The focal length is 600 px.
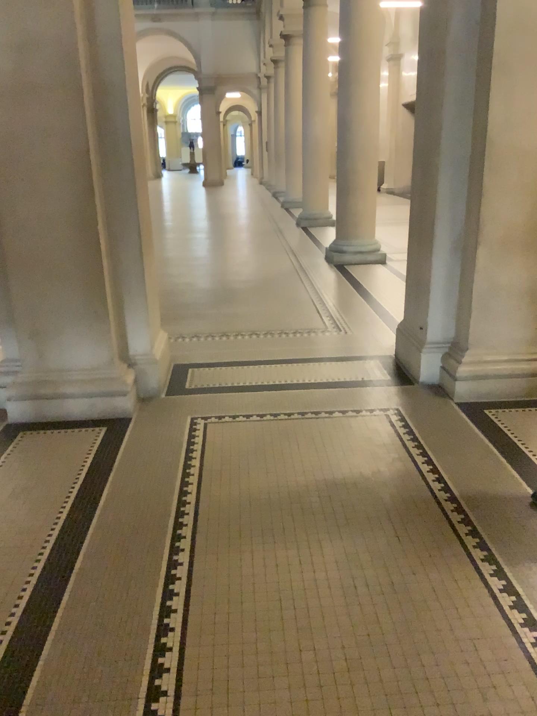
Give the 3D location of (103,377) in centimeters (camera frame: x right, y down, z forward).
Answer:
(-95, 16, 347)

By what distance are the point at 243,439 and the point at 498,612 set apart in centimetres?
157

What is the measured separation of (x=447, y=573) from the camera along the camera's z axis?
2119mm

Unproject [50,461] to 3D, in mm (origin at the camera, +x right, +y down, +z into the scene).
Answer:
(-1084, 556, 2979)

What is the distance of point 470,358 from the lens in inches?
142

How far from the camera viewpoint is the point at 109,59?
3252 millimetres

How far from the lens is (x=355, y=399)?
3.61m

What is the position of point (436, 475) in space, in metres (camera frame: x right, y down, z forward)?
(0.77, 0.57, 2.73)

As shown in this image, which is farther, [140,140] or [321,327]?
[321,327]

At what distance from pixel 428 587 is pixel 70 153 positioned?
8.81 ft

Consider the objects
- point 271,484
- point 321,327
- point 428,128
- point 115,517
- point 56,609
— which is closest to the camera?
point 56,609

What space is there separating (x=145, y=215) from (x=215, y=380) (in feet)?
3.80

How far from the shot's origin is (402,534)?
2.34 m

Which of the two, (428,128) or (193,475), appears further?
(428,128)

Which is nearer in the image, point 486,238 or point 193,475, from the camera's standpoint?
point 193,475

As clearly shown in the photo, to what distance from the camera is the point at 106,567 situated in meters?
2.19

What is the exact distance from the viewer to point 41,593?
2078mm

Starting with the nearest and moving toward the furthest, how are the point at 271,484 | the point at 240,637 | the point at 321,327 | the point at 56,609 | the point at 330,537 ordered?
1. the point at 240,637
2. the point at 56,609
3. the point at 330,537
4. the point at 271,484
5. the point at 321,327

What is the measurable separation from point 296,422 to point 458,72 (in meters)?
2.14

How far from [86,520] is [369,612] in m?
1.22

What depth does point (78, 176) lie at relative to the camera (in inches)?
127

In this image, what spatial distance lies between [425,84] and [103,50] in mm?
1885

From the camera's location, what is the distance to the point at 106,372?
348 centimetres
